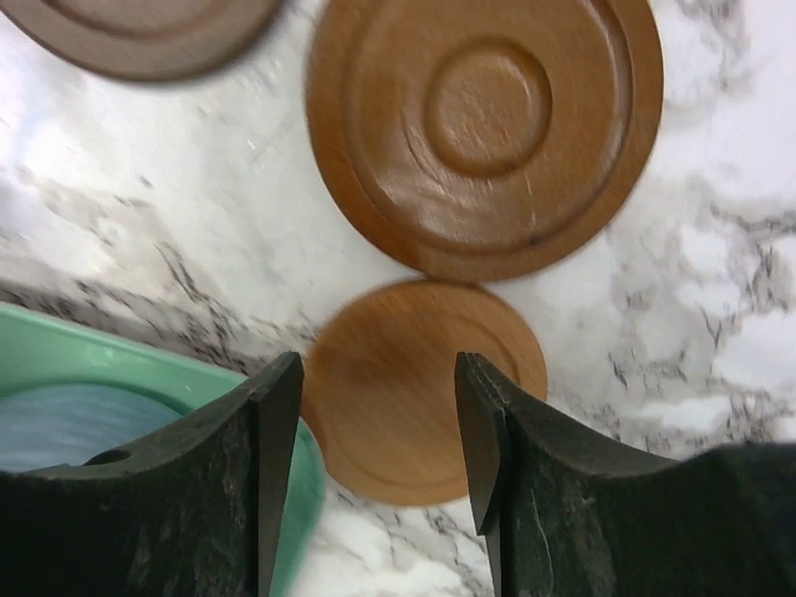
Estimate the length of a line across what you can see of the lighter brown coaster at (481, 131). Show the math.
Real span: about 10.6 cm
Opposite edges: (312, 140), (653, 140)
Span in the image = 653 - 312 = 341 px
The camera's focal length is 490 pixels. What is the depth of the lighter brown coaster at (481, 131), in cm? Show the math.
Distance from the camera = focal length * real span / span in the image = 490 * 10.6 / 341 = 15.2 cm
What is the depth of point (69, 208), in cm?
15.1
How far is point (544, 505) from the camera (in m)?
0.064
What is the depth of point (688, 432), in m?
0.200
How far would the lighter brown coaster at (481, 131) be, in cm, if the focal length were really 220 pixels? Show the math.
Distance from the camera = focal length * real span / span in the image = 220 * 10.6 / 341 = 6.8 cm
